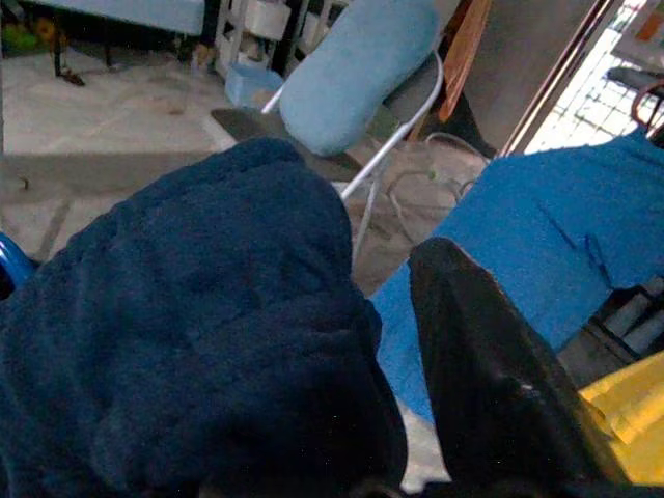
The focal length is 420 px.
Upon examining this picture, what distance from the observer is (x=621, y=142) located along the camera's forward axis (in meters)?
0.697

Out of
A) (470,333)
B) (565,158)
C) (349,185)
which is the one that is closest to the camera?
(470,333)

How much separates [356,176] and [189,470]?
0.925m

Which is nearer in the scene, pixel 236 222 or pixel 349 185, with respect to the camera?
pixel 236 222

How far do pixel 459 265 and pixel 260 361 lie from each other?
4.2 cm

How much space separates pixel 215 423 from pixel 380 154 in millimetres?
936

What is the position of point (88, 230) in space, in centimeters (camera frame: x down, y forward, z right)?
(-0.3, 10.0, -5.9)

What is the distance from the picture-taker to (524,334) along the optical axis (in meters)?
0.064

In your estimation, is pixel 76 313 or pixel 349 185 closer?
pixel 76 313

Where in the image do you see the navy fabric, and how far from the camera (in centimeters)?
(198, 343), 8.1 centimeters

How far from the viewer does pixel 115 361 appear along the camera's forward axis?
83mm

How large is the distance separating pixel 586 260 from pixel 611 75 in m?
0.323

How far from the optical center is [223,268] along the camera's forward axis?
8.3 centimetres

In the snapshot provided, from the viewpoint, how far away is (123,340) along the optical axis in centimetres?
8.3

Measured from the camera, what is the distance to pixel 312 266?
0.088m

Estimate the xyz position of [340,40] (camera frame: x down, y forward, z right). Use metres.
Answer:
(-0.499, 1.015, 0.023)

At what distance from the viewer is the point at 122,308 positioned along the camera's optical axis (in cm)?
8.4

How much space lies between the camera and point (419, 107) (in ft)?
3.146
